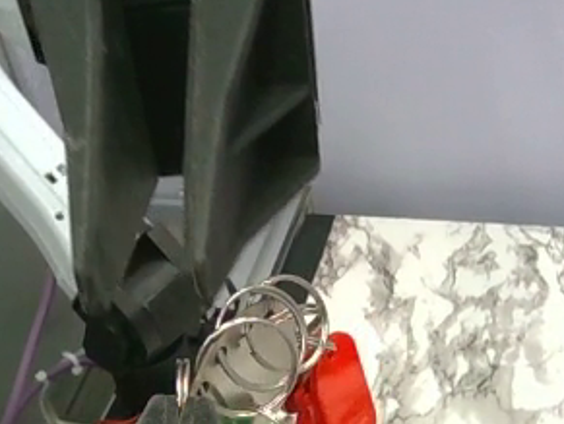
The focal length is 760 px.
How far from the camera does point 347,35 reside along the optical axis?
0.692 m

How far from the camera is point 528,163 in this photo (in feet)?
2.355

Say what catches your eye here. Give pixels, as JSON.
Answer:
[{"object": "small split ring", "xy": [181, 378]}]

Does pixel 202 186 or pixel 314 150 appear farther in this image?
pixel 314 150

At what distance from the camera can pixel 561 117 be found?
687 millimetres

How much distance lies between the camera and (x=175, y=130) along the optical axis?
22.9 cm

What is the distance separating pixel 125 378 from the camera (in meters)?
0.537

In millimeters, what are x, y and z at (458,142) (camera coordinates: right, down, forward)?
(159, -61, 723)

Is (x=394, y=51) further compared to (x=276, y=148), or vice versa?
(x=394, y=51)

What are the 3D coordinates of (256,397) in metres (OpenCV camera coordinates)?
(-0.005, 0.040, 0.162)

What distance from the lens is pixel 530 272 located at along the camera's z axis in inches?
25.99

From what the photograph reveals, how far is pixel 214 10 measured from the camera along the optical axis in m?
0.183

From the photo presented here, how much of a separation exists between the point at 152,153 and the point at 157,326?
0.281m

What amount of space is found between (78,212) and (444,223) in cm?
59.2

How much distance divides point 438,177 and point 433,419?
10.86 inches

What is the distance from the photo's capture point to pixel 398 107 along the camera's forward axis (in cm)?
71.9

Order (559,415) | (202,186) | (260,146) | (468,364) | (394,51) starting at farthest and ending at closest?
(394,51) > (468,364) > (559,415) > (260,146) > (202,186)

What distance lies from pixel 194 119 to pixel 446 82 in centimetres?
54.9
